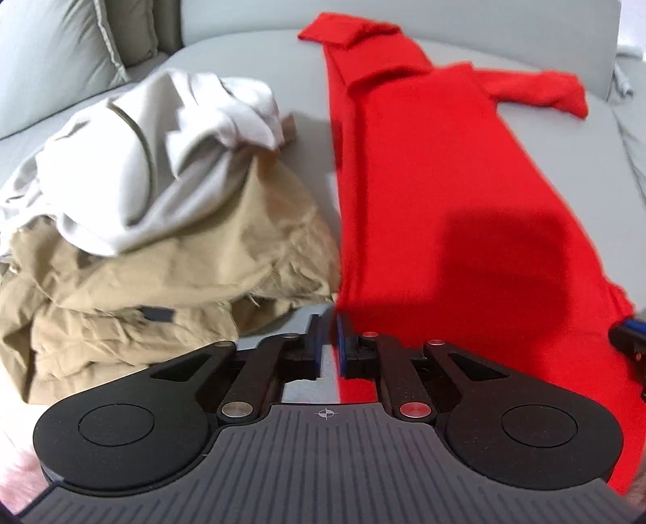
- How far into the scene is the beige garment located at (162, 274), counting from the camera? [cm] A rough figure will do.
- about 14 cm
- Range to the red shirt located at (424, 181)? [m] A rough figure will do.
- about 0.23 m
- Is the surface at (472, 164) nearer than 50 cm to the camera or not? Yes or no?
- yes
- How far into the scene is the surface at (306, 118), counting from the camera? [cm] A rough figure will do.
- about 28 cm
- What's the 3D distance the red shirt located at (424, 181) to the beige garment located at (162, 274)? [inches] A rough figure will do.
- about 8 in
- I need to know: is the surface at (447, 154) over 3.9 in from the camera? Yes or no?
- yes
